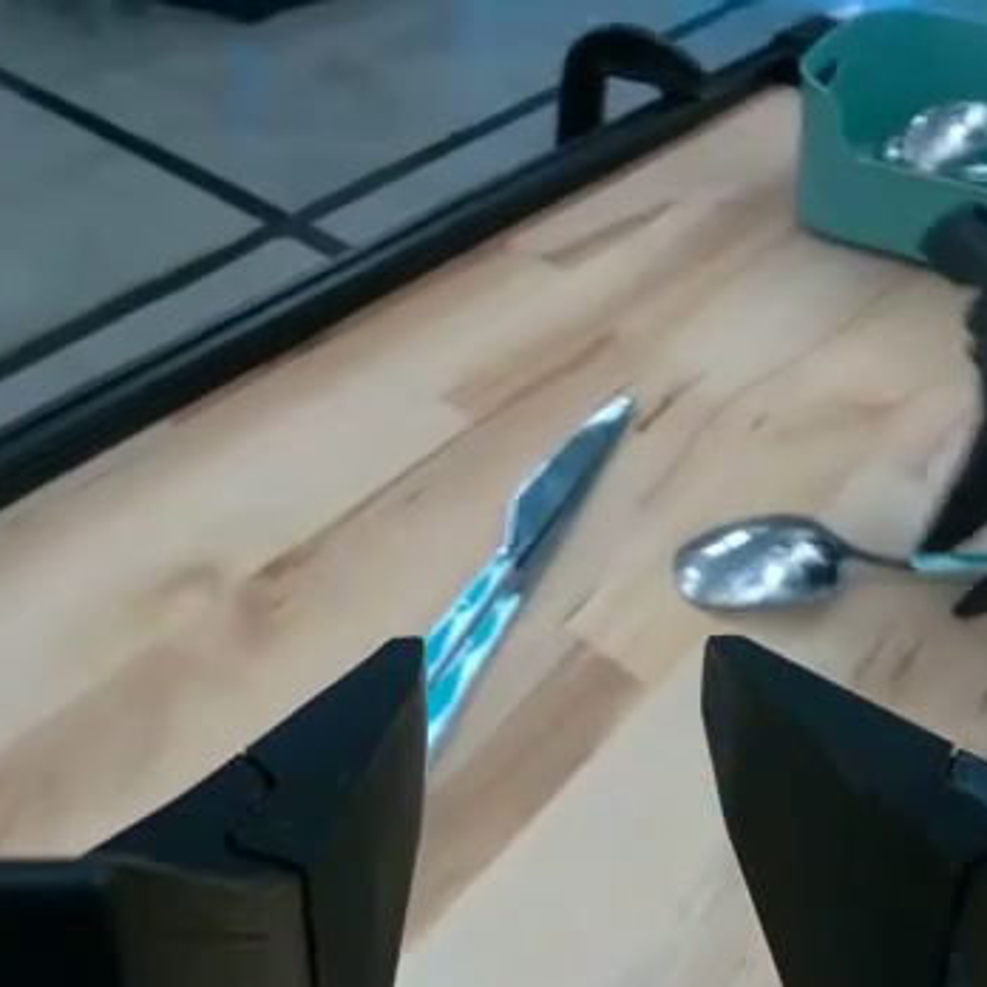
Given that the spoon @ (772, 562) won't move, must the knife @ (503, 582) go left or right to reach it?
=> right
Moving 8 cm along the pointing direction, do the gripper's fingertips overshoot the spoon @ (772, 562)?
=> no
